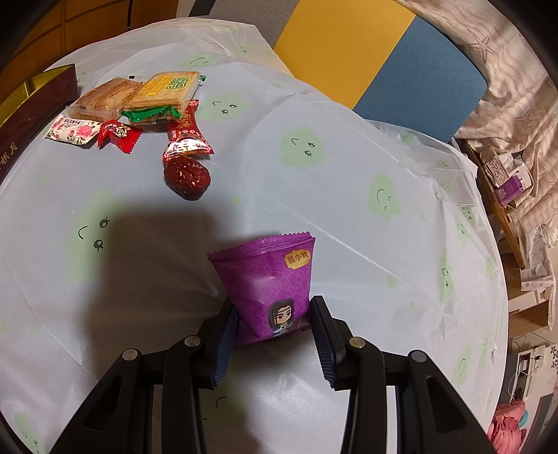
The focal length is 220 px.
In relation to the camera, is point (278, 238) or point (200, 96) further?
point (200, 96)

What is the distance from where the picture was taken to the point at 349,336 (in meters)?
0.082

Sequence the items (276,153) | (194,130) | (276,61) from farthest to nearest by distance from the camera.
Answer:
(276,61), (276,153), (194,130)

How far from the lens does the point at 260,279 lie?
9.3 centimetres

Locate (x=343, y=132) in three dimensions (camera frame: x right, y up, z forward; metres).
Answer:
(0.084, 0.135, 0.224)

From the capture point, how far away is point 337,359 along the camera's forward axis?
7.0 centimetres

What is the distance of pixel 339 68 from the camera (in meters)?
0.541

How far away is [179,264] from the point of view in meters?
0.116

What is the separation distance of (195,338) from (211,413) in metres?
0.055

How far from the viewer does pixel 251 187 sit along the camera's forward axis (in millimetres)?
153

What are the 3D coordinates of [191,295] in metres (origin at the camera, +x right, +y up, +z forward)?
(-0.046, -0.029, 0.112)

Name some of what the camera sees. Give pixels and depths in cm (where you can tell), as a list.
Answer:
- glossy red wrapper [187,134]: 13.5 cm
- wrinkled dark red date [188,176]: 11.9 cm
- small rose-printed sweet [72,131]
- red twist-wrapped sweet [117,134]: 12.0 cm
- yellow cracker packet [164,93]: 12.4 cm
- purple foil pouch [269,279]: 9.4 cm

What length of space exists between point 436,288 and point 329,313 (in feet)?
0.543

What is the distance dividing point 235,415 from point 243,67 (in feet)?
1.166

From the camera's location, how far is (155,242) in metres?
0.116

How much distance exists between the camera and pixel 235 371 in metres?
0.103

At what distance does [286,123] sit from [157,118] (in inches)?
5.01
